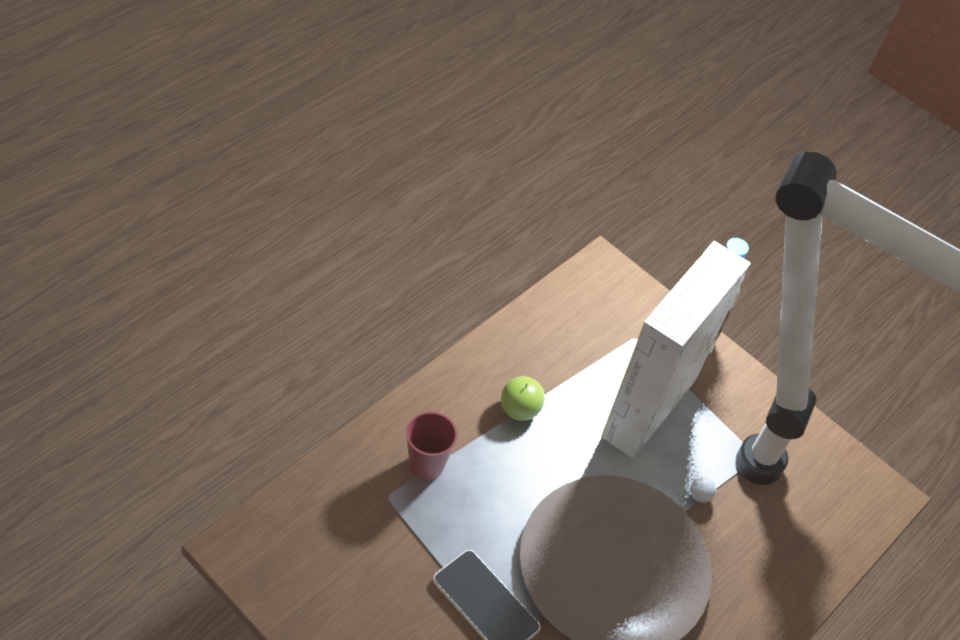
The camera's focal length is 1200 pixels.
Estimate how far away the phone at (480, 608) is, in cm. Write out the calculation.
Physical size ~ 6.7 cm
Opposite edges: (467, 620), (504, 586)
Size in the image = sqrt((504 - 467)**2 + (620 - 586)**2) = 50 px
Depth = focal length * physical size / size in the image = 1200 * 6.7 / 50 = 160.8 cm
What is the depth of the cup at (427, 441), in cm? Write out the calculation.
Physical size ~ 9.1 cm
Opposite edges: (413, 474), (440, 414)
Size in the image = sqrt((440 - 413)**2 + (474 - 414)**2) = 66 px
Depth = focal length * physical size / size in the image = 1200 * 9.1 / 66 = 165.5 cm
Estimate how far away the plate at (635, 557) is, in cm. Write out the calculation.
Physical size ~ 26.0 cm
Opposite edges: (520, 557), (709, 557)
Size in the image = 709 - 520 = 189 px
Depth = focal length * physical size / size in the image = 1200 * 26.0 / 189 = 165.1 cm
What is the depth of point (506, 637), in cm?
153.8
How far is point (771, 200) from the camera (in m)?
2.935
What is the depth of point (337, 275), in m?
2.638
